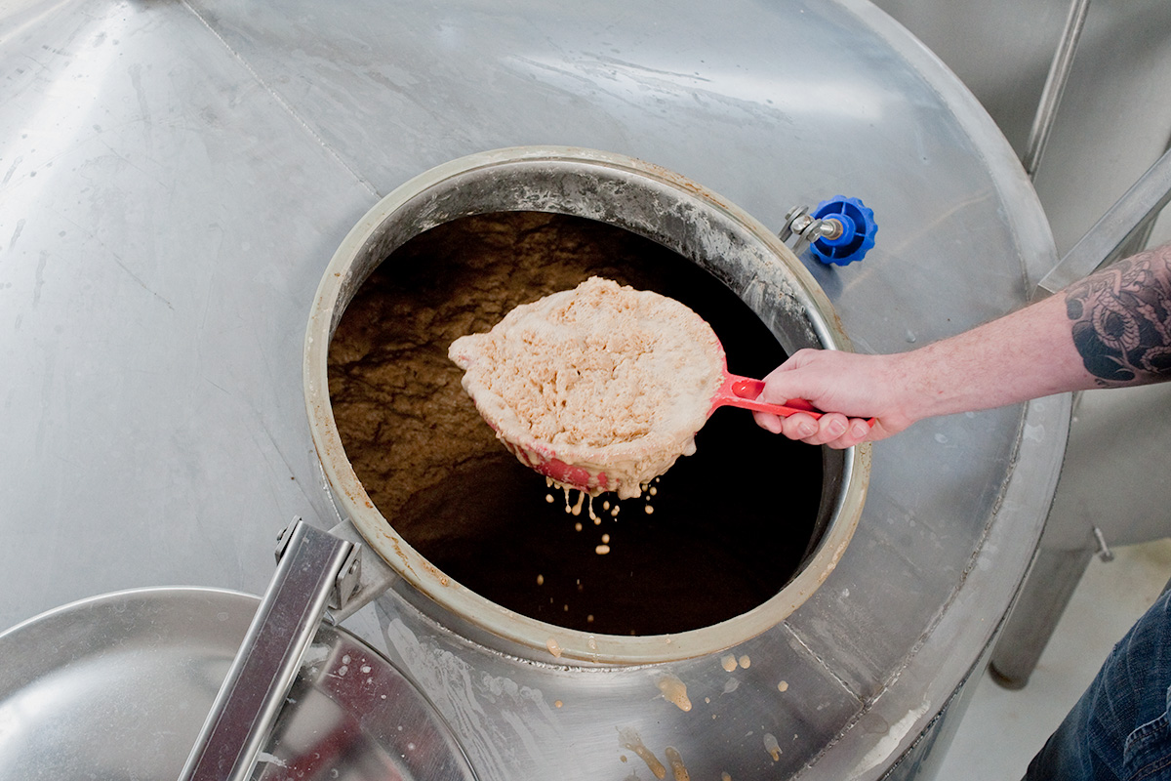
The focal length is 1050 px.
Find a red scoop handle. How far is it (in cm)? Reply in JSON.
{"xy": [751, 391], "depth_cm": 73.3}
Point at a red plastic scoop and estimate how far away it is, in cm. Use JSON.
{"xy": [596, 471], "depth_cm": 71.1}
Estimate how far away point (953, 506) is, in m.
0.76
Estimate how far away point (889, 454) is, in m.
0.77
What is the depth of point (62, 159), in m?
0.75
